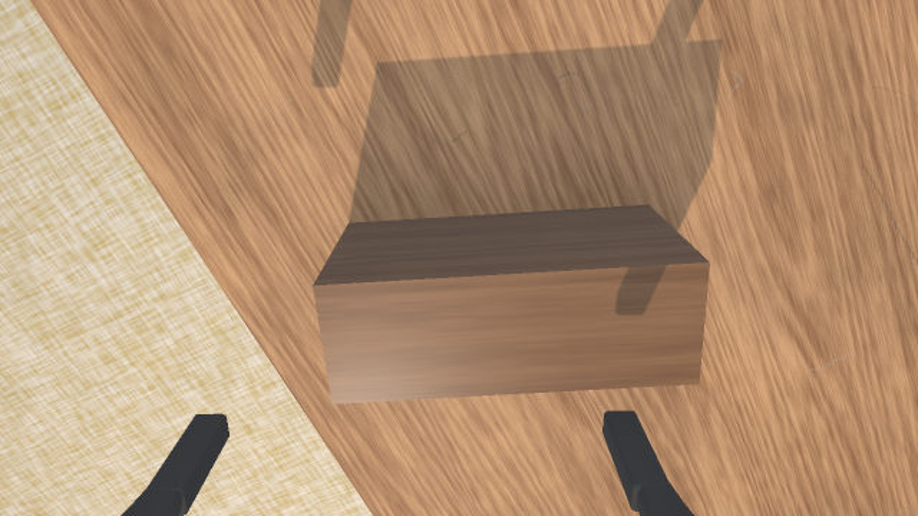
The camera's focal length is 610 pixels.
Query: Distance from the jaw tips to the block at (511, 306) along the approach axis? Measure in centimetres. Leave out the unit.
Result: 2.5
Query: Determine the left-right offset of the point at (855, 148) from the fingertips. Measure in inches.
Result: 6.2 to the right
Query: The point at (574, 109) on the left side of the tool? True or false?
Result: False.
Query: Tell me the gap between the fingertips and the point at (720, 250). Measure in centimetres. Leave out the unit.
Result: 14.4
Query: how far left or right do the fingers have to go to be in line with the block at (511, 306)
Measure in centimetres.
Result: 2.7 to the right
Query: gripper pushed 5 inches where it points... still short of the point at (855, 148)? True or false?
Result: False.
